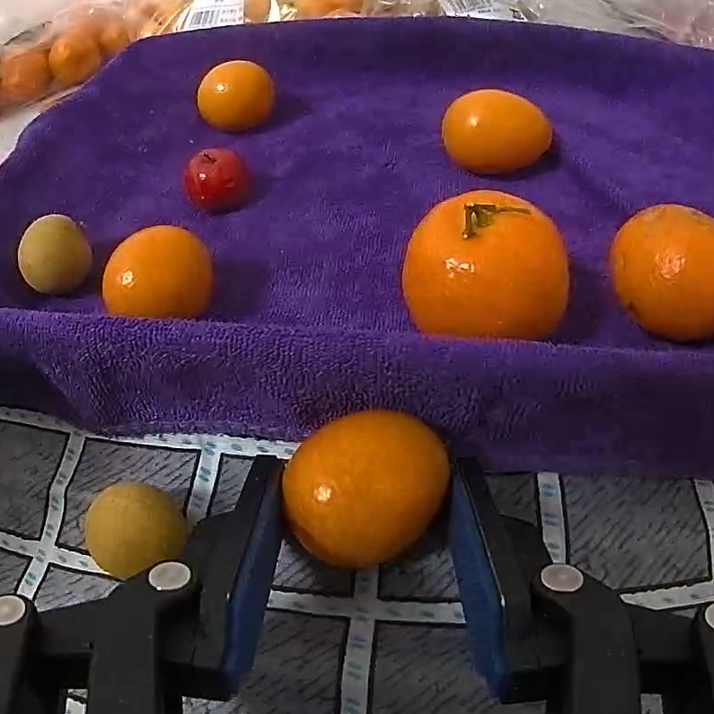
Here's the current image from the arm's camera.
So how far away from us is the yellow-green fruit near (52, 254) in this picture? Report lengths in millimeters. No need to be exact.
Answer: 162 millimeters
closest to cam between the small orange and the small red fruit near (216, 178)?
Answer: The small orange
Tell me the distance from the viewpoint to the purple towel. Report lengths in millimeters. No need to be exact.
Answer: 112 millimeters
I'm about to grab the small orange. How wide is it? Report lengths in millimeters. No need to be exact.
Answer: 35 millimeters
